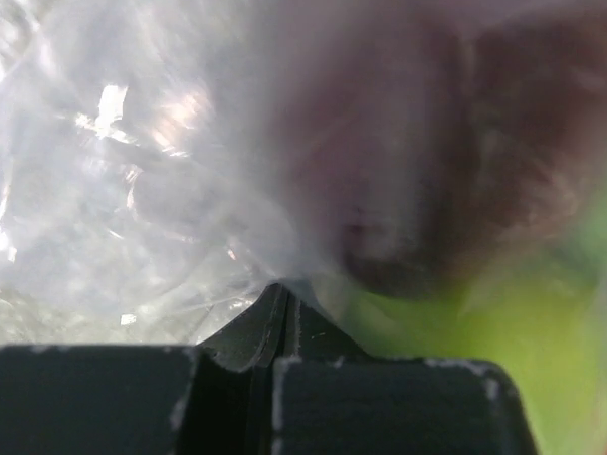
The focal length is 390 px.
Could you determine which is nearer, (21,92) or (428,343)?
(21,92)

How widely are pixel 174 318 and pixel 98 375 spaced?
136mm

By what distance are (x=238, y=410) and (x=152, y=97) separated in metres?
0.102

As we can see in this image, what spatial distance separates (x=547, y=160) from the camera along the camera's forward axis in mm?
128

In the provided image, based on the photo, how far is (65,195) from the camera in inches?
5.32

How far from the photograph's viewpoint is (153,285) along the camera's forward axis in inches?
6.05

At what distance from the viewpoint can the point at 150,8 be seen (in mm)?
109

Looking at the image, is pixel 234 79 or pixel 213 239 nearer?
pixel 234 79

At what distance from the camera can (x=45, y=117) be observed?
0.123 metres

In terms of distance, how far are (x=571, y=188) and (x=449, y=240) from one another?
0.043 meters

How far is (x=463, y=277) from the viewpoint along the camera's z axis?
0.151 m

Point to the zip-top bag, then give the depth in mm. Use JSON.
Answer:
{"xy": [120, 192], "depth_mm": 135}

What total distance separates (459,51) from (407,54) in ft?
0.051

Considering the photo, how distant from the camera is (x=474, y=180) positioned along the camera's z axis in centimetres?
13.5

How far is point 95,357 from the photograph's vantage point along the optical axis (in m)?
0.033

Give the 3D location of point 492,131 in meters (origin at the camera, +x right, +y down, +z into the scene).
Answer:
(0.062, -0.031, 0.127)

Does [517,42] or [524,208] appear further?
[524,208]

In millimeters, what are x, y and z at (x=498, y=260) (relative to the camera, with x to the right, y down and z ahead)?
(74, 12, 146)
